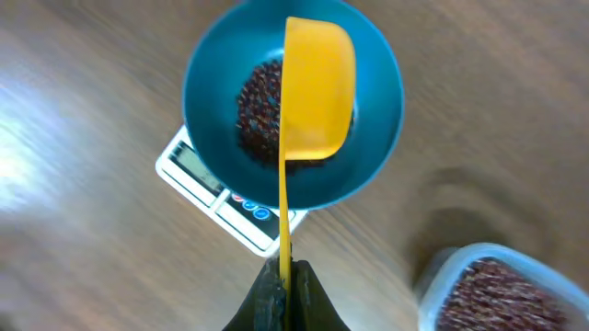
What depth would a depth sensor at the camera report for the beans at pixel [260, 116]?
approximately 28.8 cm
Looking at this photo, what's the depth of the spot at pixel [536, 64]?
approximately 33.6 cm
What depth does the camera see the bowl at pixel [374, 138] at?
approximately 25.2 cm
